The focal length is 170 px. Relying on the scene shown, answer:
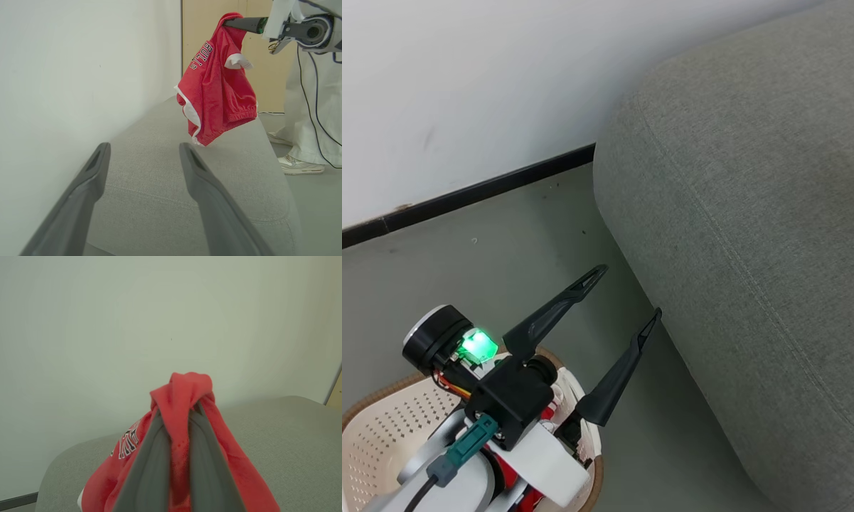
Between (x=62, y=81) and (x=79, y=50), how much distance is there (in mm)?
126

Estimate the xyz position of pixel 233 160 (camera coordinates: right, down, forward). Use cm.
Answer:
(15.2, 8.0, 43.4)

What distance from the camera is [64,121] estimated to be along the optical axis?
530mm

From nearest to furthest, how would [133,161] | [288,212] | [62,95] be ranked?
[288,212], [133,161], [62,95]

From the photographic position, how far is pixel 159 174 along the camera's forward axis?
0.400m

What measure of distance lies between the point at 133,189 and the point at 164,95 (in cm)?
108.0

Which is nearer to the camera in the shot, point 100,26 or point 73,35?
point 73,35

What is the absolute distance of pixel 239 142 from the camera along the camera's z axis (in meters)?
0.525

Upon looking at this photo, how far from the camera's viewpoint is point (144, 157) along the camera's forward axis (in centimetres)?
45.4

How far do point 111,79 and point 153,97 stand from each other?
49.3 centimetres

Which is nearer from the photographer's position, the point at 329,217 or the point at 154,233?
the point at 154,233

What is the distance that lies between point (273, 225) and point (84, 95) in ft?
2.101

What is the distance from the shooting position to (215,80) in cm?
36.2

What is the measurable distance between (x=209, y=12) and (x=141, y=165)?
182.9 cm

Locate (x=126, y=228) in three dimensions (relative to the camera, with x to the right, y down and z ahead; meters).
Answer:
(-0.101, 0.231, 0.373)

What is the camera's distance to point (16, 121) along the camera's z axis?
15.26 inches

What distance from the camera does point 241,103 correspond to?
0.383m

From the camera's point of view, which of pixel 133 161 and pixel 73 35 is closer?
pixel 133 161

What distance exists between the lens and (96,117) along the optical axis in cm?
67.5

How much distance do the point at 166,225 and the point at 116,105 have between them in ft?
1.931

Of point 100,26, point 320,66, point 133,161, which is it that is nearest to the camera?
point 133,161

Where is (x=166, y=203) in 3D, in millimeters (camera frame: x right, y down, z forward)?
(-8, 155, 352)

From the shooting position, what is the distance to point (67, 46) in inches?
19.68
